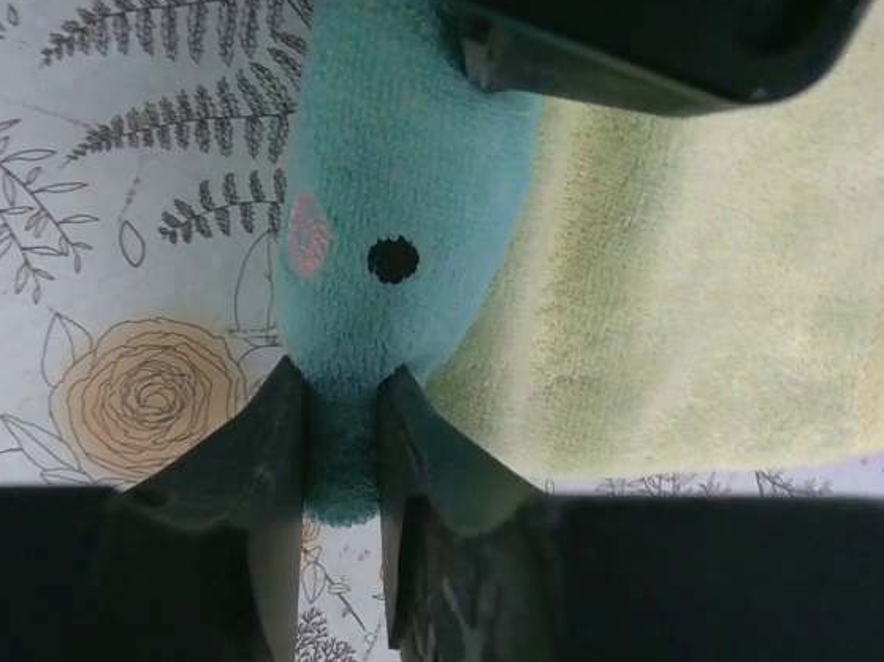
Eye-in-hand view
Measured from the fingertips, the teal towel at (411, 146) is 57 millimetres away.
The lateral shift required before the jaws line up with the yellow towel at (701, 338) is 88 millimetres to the right.
